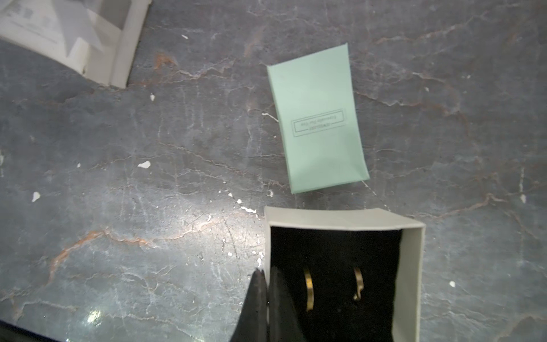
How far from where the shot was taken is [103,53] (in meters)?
0.132

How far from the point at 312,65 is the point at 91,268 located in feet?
0.838

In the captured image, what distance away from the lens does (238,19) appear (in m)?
0.148

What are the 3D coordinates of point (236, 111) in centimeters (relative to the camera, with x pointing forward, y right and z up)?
(15.6, -2.5, 4.4)

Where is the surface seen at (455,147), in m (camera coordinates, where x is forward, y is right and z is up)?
(0.142, 0.140, 0.016)

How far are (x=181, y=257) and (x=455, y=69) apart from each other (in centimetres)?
25.9

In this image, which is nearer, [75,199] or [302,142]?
[302,142]

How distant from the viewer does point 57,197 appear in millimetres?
179

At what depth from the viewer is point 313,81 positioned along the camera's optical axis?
0.120 metres

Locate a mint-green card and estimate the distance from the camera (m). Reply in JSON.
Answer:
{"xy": [318, 118], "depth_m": 0.122}

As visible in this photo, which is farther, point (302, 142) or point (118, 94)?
point (118, 94)

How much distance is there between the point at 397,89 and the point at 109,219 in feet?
0.868

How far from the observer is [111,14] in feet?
0.421

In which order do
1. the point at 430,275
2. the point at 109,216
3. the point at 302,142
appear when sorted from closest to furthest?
the point at 302,142
the point at 430,275
the point at 109,216

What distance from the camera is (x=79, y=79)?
166 mm

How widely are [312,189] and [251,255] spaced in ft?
0.269

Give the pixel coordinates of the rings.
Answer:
[309,291]

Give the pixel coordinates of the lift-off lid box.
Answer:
[340,219]

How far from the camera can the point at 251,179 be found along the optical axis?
160mm

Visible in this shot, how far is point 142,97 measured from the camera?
0.162 m
